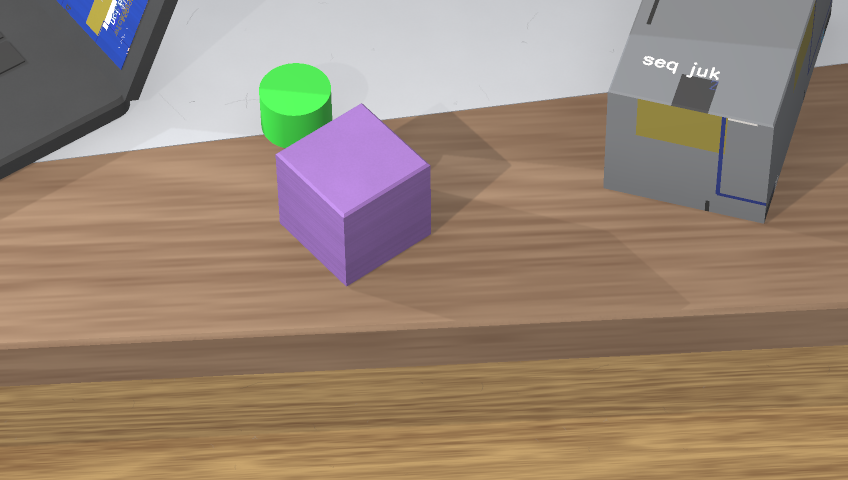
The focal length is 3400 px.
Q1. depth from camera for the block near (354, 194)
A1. 4.7 ft

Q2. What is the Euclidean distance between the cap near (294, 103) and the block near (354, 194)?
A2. 0.3 ft

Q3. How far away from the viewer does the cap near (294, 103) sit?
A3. 5.0 ft

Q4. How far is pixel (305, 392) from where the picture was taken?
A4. 7.5 ft

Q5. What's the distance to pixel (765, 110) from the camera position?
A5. 4.8 ft

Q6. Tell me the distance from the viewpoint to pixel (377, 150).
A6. 4.8 ft

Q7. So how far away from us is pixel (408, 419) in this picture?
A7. 7.5 ft

